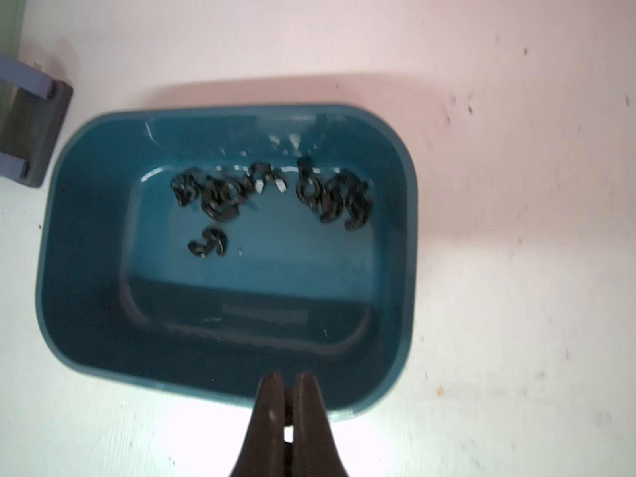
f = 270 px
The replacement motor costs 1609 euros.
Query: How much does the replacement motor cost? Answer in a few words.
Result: 1609 euros
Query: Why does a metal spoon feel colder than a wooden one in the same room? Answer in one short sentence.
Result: Metal conducts heat away from your hand faster than wood does.
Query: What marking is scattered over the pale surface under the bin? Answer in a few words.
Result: Small dark specks
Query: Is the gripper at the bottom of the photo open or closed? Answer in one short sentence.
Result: The gripper looks nearly closed, with only a narrow gap between its fingers.
Query: What's the depth to the spot seen at (262, 170)? I need it in metres. Round it. Leave out the unit.
Result: 0.22
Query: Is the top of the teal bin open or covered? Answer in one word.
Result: Open
Query: The spot seen at (262, 170) from the spot at (598, 410), distance? I need it in metres. Round it. Leave out the unit.
Result: 0.28
Query: From where this photo was taken, how far away is the spot at (203, 113)? I need it in metres. Round it. Leave out the unit.
Result: 0.17
